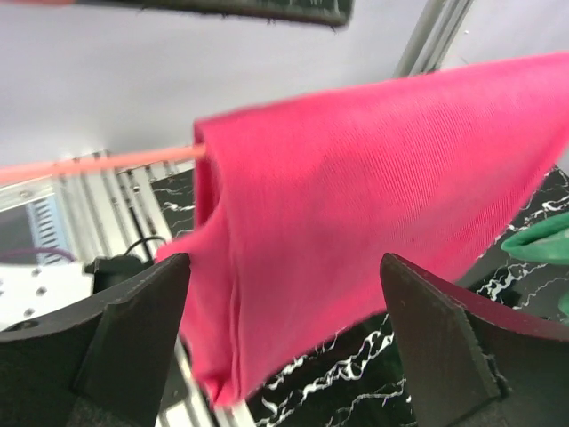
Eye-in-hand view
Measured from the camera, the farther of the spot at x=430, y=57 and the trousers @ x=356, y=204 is the spot at x=430, y=57.
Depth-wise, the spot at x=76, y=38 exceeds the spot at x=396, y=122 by twenty-eight centimetres.
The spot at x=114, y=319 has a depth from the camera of nine centimetres.
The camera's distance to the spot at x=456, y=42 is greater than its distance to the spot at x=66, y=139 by twenty-two centimetres.
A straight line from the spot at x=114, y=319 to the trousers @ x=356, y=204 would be ten centimetres long.
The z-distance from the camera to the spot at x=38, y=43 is forty-one centimetres.
